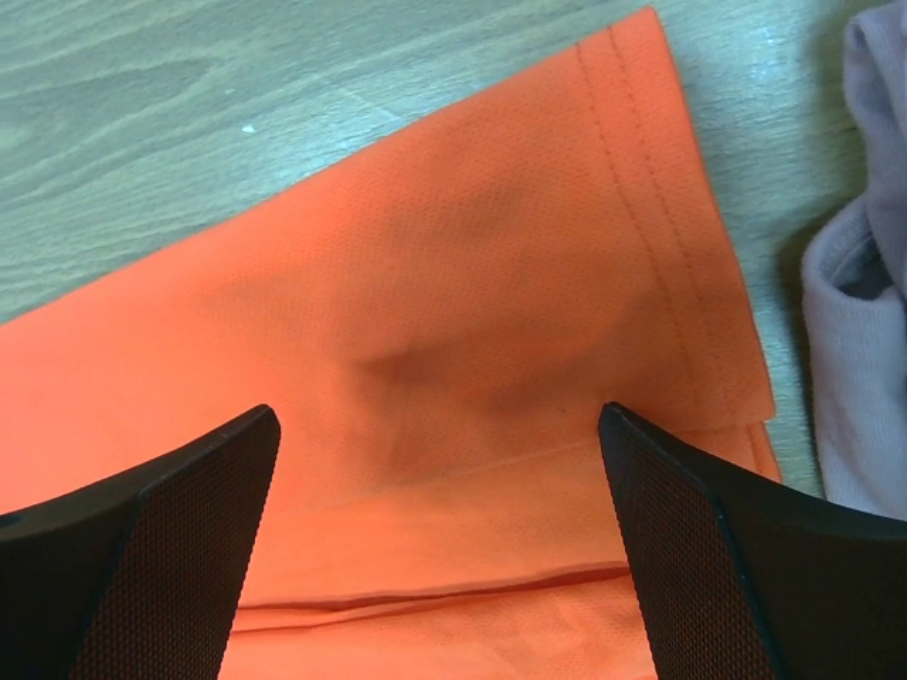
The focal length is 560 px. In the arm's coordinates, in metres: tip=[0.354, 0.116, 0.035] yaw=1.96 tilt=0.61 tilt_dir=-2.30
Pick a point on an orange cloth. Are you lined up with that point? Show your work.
Orange cloth: pixel (435, 308)
Going straight down, the gripper lands at: (448, 398)
Offset right in the picture ~ -0.002 m
Offset up in the picture ~ 0.027 m
Picture right, in the arm's axes = (cos(yaw), sin(yaw)) = (cos(1.96), sin(1.96)) = (-0.379, 0.925)
Picture up, in the arm's axes = (-sin(yaw), cos(yaw)) = (-0.925, -0.379)
Move = offset right * picture right + offset up * picture up = -0.002 * (-0.379, 0.925) + 0.027 * (-0.925, -0.379) = (-0.024, -0.012) m
Target = tip + move = (0.354, 0.116) + (-0.024, -0.012) = (0.330, 0.104) m
Distance to move = sqrt((-0.024)**2 + (-0.012)**2) = 0.027 m
Lined up (within 0.02 m)? 0.027 >= 0.02, so no
